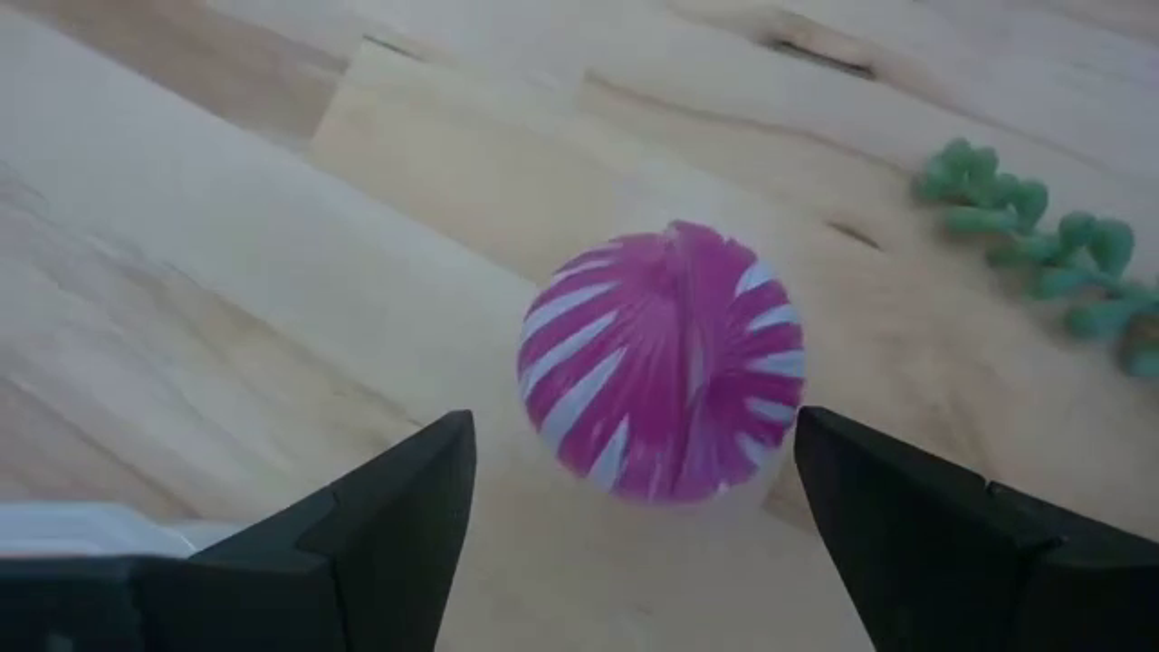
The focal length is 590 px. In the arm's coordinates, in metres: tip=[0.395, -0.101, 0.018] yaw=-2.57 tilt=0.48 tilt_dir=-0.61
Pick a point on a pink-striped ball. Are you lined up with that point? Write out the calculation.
Pink-striped ball: pixel (661, 363)
Spot straight below the gripper: (639, 429)
Error right in the picture ≈ 0.005 m
Error up in the picture ≈ 0.013 m
Picture right, in the arm's axes = (cos(yaw), sin(yaw)) = (cos(-2.57), sin(-2.57)) = (-0.841, -0.541)
Picture up, in the arm's axes = (-sin(yaw), cos(yaw)) = (0.541, -0.841)
Move = error right * picture right + error up * picture up = 0.005 * (-0.841, -0.541) + 0.013 * (0.541, -0.841) = (0.003, -0.014) m
Target = tip + move = (0.395, -0.101) + (0.003, -0.014) = (0.398, -0.115) m
Length of the move = sqrt(0.003^2 + (-0.014)^2) = 0.014 m
Lined up (within 0.02 m)? 0.014 < 0.02, so yes
